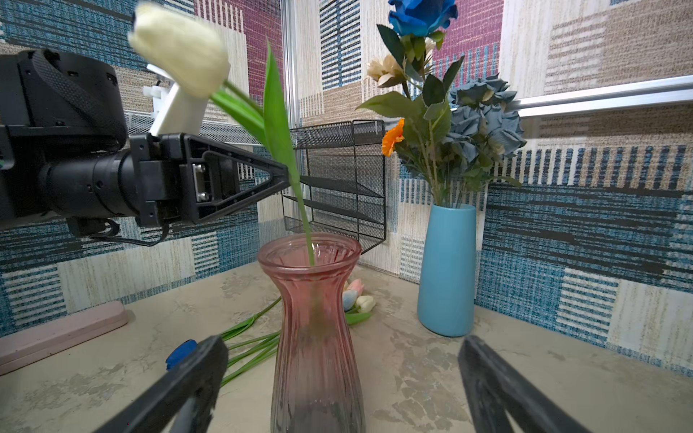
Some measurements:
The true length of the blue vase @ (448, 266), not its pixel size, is 21.1 centimeters.
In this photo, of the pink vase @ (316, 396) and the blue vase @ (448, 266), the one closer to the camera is the pink vase.
